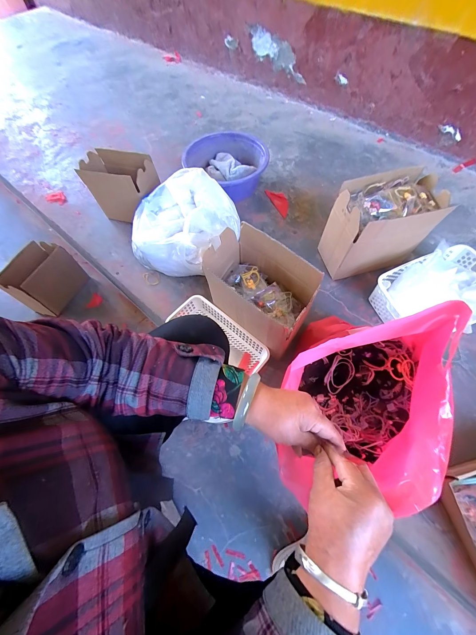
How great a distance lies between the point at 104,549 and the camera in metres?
0.207

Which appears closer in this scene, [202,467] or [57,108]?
[202,467]

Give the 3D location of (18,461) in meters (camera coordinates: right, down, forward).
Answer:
(-0.170, 0.112, 0.196)

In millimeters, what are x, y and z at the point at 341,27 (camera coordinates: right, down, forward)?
(365, -1026, 892)

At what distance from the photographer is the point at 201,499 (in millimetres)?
682

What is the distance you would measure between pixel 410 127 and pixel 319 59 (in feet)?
1.442

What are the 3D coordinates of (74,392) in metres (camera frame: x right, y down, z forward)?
(-0.184, 0.084, 0.284)

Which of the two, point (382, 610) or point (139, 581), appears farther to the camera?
point (382, 610)

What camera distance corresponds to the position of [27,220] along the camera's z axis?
123.3cm

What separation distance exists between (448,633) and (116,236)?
1.376 m

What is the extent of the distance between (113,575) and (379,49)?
4.759 feet

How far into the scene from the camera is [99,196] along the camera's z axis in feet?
2.725

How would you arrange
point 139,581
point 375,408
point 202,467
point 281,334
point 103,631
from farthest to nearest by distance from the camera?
point 202,467 > point 375,408 > point 281,334 > point 139,581 > point 103,631

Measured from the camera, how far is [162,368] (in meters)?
0.313

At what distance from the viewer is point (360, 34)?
88.0 centimetres

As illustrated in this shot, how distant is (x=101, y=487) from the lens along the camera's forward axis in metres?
0.234

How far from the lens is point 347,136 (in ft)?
3.491

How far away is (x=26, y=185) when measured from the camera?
107.1 centimetres

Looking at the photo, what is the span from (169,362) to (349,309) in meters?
0.558

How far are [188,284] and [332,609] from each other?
0.701 m

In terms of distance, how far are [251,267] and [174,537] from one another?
0.525 meters

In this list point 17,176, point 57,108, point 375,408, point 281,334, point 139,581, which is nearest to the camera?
point 139,581
